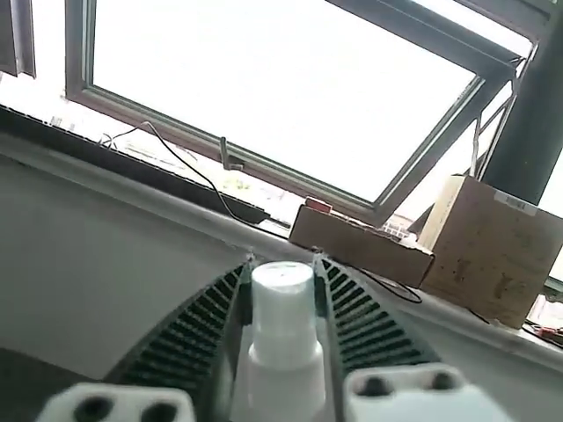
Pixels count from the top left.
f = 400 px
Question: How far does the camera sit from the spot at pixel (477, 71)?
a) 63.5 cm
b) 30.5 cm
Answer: a) 63.5 cm

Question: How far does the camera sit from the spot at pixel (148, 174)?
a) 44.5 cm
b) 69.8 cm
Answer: a) 44.5 cm

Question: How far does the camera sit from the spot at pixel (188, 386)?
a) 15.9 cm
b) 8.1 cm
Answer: b) 8.1 cm

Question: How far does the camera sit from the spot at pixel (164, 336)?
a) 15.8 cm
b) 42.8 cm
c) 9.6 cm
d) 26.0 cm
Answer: c) 9.6 cm

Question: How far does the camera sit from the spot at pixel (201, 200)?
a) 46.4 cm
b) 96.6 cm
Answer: a) 46.4 cm

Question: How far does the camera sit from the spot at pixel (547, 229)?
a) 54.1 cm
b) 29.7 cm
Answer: a) 54.1 cm

